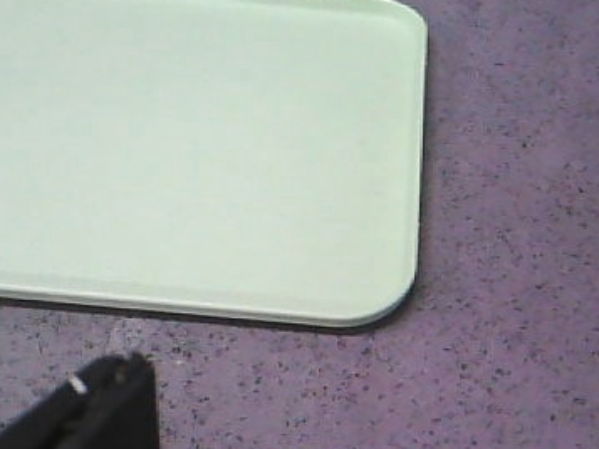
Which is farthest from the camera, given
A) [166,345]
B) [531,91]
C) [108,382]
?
[531,91]

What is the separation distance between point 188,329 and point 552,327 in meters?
0.16

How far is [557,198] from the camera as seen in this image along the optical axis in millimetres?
412

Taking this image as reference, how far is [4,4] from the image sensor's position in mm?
533

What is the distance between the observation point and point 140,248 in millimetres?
389

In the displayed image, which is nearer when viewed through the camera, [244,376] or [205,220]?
[244,376]

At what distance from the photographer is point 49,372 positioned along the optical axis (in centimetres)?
34.7

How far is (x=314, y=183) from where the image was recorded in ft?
1.37

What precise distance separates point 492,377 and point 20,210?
23.1cm

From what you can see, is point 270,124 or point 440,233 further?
point 270,124

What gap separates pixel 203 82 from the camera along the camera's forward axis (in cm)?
47.8

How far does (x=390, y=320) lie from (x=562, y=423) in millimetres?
83

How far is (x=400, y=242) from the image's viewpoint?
38.9cm

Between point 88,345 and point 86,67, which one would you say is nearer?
point 88,345

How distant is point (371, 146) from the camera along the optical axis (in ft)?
1.44

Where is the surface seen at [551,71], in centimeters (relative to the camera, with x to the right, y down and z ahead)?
(15.4, -9.4, 49.1)

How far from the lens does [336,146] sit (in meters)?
0.44

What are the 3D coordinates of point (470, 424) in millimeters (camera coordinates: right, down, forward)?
(68, 79, 326)

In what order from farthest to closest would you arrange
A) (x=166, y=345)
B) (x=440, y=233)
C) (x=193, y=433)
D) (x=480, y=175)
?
(x=480, y=175)
(x=440, y=233)
(x=166, y=345)
(x=193, y=433)

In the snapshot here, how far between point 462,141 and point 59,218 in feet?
0.69

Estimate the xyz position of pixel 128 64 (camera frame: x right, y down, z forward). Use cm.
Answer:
(-9.9, -9.3, 48.9)

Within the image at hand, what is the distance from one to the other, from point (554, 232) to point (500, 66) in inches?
5.58

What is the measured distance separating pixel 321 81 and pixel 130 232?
151mm
